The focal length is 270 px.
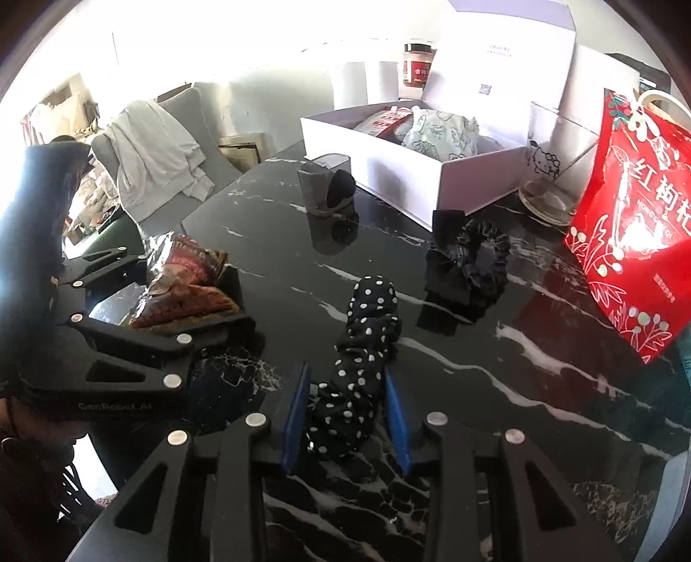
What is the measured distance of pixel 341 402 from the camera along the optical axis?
0.107 metres

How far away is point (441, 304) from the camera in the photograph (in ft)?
0.520

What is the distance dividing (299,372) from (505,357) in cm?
11.4

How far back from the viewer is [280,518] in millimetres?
91

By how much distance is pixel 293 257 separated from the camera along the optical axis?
198 millimetres

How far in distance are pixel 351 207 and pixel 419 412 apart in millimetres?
195

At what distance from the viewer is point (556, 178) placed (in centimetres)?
16.5

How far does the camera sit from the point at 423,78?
1.311ft

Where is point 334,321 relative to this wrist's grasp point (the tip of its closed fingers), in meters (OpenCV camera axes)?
(-0.007, -0.024, 0.029)

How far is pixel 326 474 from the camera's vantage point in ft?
0.344

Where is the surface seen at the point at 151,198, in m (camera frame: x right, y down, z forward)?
(-0.612, -0.323, 0.641)

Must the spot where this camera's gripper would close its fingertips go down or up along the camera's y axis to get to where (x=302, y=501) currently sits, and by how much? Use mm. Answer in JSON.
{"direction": "down", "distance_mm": 56}

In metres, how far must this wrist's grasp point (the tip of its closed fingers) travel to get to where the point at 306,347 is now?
0.031

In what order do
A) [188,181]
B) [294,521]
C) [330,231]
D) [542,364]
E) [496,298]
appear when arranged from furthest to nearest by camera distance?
[188,181] → [330,231] → [496,298] → [542,364] → [294,521]

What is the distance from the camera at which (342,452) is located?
0.106 meters

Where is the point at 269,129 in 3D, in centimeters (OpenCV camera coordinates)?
(-26.4, -60.7, 77.9)

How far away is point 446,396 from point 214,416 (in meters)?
0.125

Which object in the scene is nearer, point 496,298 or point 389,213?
point 496,298

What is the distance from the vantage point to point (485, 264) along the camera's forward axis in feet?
0.502

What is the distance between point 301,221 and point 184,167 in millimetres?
780

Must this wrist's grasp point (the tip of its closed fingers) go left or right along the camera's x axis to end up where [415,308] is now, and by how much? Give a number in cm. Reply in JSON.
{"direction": "right", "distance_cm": 4.3}

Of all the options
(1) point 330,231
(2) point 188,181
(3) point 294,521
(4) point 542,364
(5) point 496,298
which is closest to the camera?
(3) point 294,521

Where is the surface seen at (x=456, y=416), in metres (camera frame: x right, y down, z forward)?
(0.056, 0.058, 0.115)

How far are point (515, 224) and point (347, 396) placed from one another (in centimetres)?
21.6

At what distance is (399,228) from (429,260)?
0.042m

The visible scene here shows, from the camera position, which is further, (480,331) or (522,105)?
(522,105)

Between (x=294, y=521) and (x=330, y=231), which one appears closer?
(x=294, y=521)
